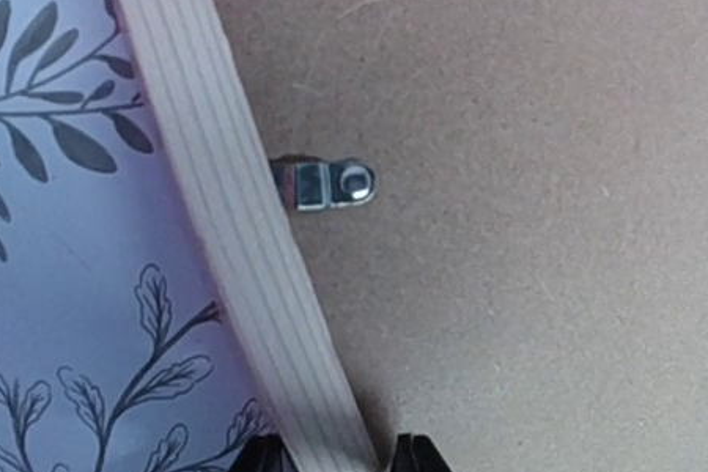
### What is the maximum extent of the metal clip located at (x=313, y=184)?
It measures roughly 18 mm.

